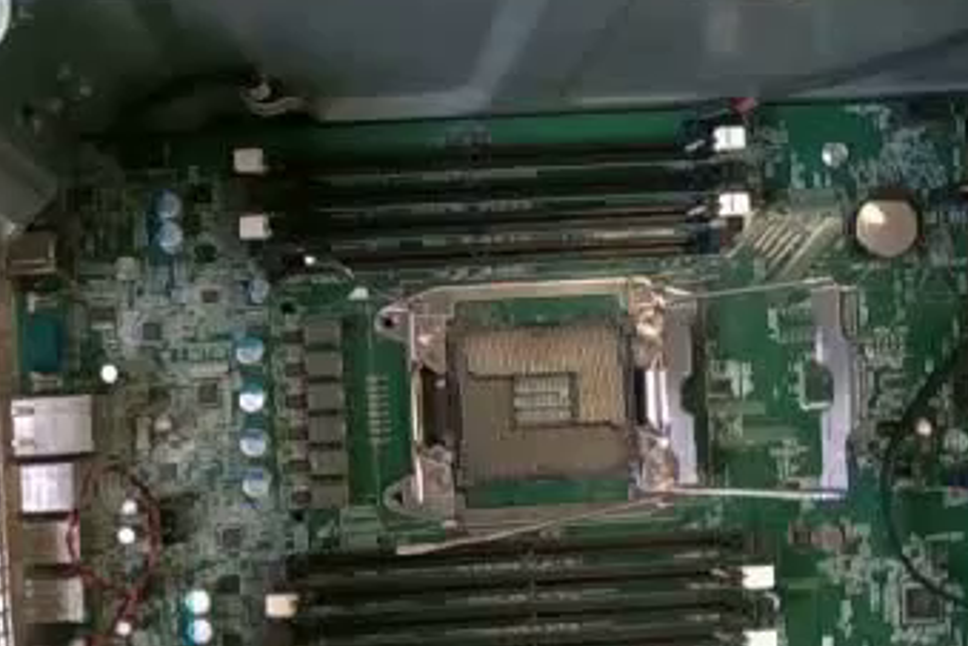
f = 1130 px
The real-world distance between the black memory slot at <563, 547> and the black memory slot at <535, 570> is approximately 12 millimetres.
